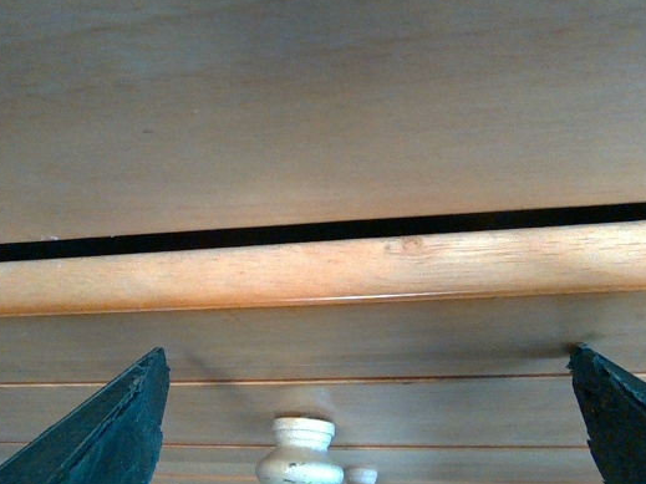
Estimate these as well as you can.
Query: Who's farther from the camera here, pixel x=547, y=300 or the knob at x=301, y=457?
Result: knob at x=301, y=457
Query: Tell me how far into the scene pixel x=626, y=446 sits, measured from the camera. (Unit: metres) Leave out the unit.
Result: 0.082
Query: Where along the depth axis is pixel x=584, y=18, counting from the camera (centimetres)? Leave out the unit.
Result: 5.3
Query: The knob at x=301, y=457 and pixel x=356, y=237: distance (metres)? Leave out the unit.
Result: 0.072
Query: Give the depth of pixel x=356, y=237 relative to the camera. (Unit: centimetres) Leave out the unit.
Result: 8.6
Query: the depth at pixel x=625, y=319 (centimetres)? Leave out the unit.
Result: 8.8
